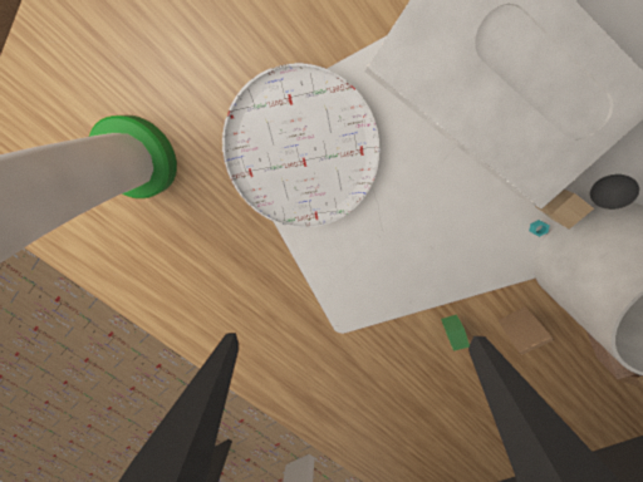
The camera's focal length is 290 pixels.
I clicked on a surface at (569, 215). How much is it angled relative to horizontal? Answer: 0 degrees
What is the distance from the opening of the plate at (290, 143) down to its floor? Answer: 1.0cm
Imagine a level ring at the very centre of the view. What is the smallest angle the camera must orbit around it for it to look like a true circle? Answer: 26 degrees
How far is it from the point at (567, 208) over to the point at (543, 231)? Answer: 4.1cm
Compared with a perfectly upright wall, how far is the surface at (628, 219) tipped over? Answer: 0 degrees
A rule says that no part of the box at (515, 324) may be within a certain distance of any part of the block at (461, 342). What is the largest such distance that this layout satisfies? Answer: 4.7cm
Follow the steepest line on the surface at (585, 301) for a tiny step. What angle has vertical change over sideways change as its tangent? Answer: 90 degrees
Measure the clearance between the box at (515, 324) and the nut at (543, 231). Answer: 10.5cm
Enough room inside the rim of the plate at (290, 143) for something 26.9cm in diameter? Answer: No
